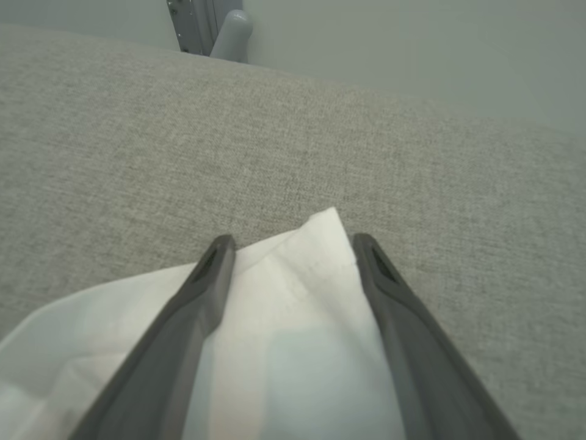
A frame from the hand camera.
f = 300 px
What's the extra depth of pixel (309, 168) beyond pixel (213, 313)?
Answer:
~4.2 cm
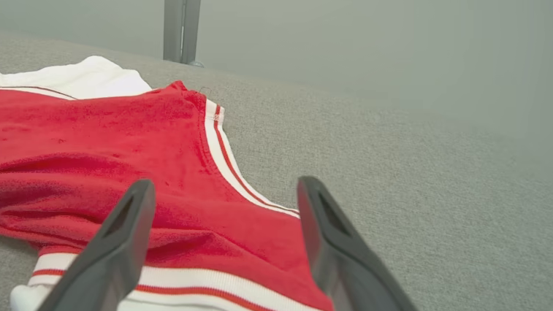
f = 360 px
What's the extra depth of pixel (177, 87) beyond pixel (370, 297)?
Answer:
~23.7 cm
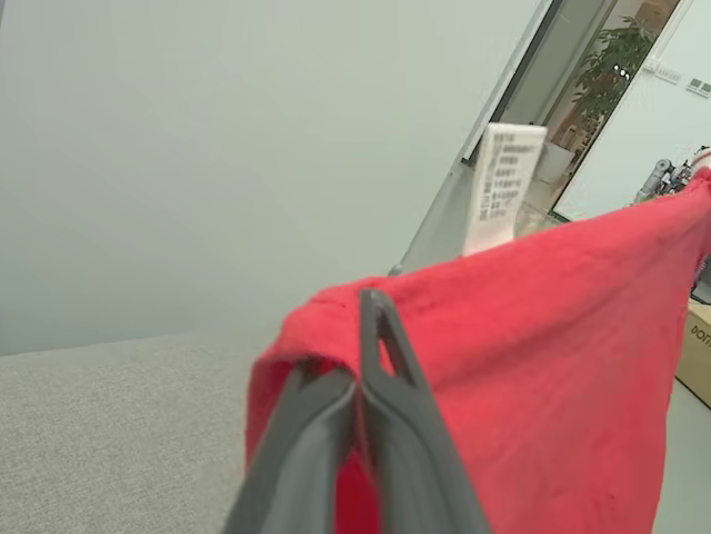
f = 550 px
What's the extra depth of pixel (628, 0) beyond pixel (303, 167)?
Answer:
~280.3 cm
